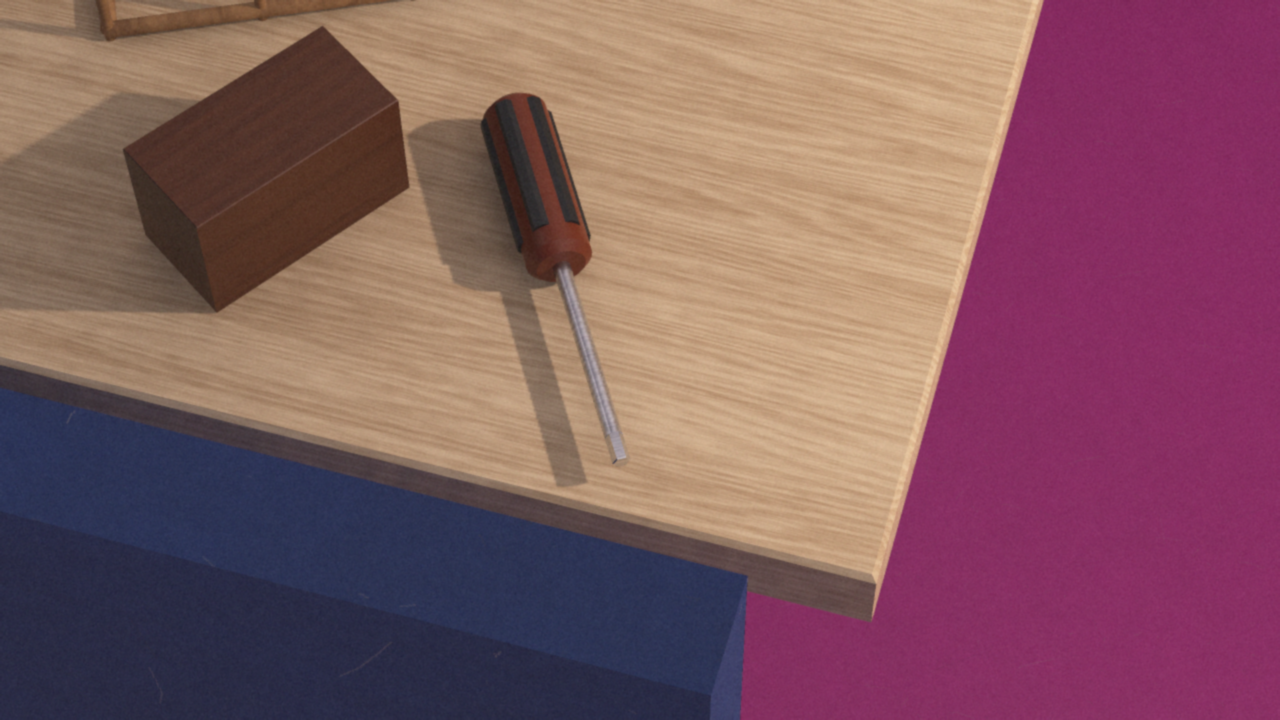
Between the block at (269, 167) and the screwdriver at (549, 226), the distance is 95mm.
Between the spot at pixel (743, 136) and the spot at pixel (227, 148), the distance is 184mm.
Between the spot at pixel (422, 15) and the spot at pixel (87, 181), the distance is 137mm.
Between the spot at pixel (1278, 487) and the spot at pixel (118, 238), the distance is 1032mm.
